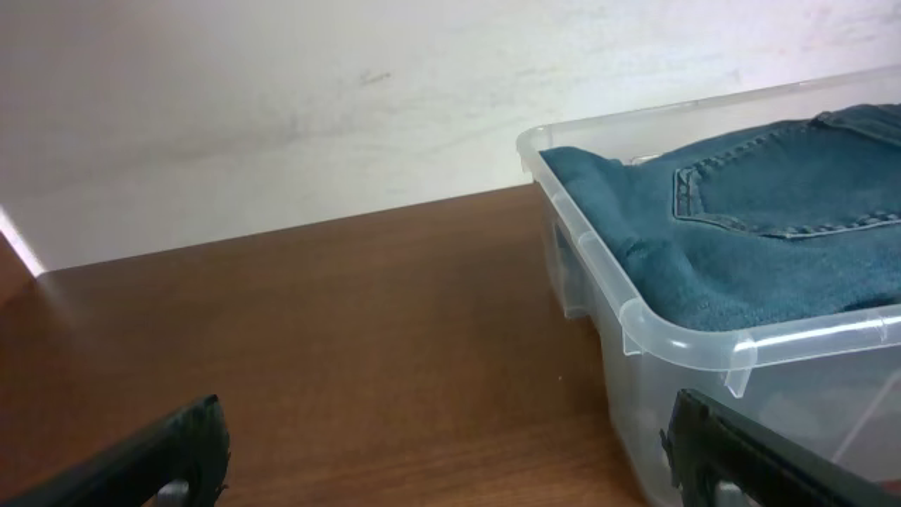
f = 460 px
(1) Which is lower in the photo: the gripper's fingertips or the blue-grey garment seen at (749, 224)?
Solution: The gripper's fingertips
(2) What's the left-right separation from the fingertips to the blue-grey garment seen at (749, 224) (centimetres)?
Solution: Right by 17.3 cm
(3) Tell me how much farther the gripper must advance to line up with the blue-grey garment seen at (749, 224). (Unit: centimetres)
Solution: 17.4 cm
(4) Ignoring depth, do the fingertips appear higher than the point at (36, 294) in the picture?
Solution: No
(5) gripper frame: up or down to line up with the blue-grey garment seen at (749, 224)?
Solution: Down
